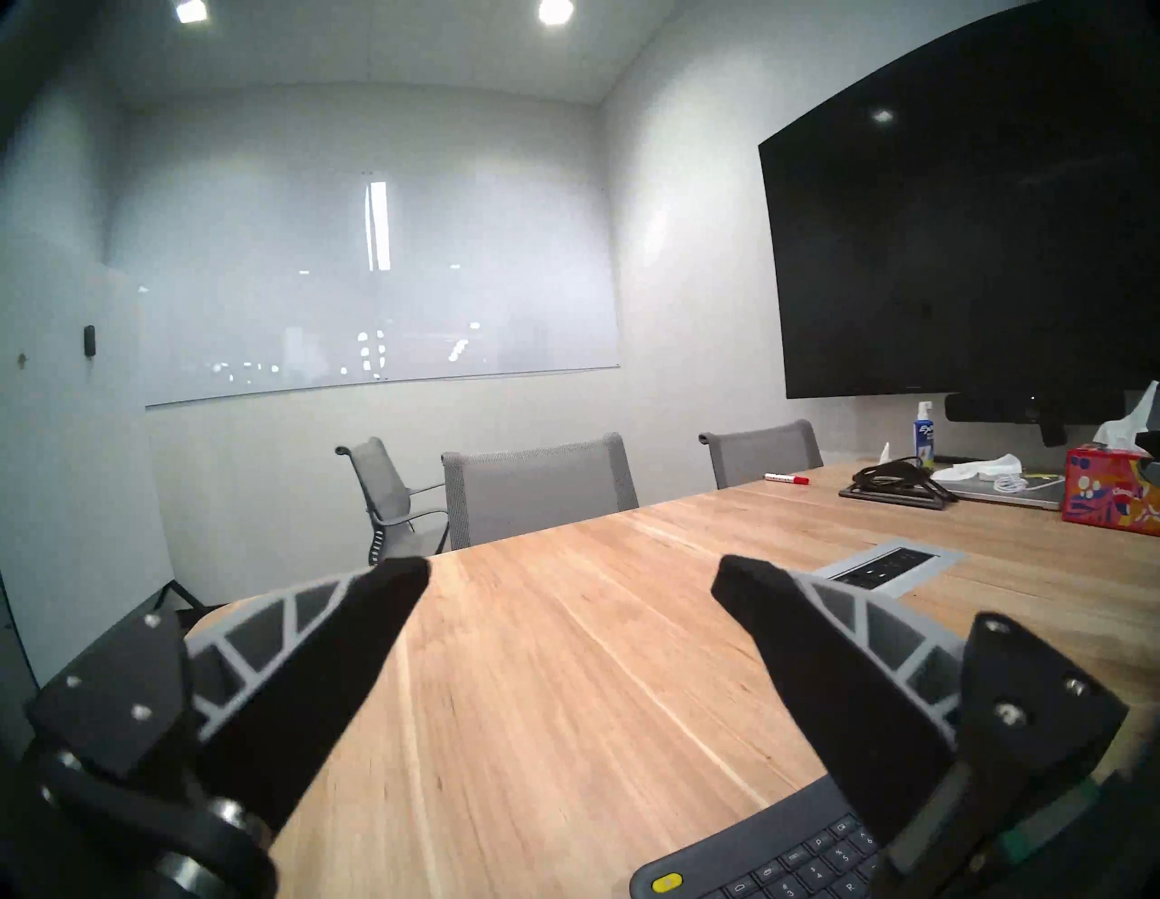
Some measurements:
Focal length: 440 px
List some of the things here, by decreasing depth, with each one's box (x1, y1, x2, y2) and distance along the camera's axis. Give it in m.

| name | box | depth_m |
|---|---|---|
| glass whiteboard | [113, 156, 618, 405] | 2.160 |
| gray mesh chair | [335, 437, 448, 566] | 1.588 |
| gray mesh chair | [699, 419, 823, 489] | 1.255 |
| blue spray bottle | [914, 401, 934, 469] | 1.051 |
| gray mesh chair | [442, 433, 638, 549] | 0.992 |
| white cable | [994, 474, 1064, 494] | 0.752 |

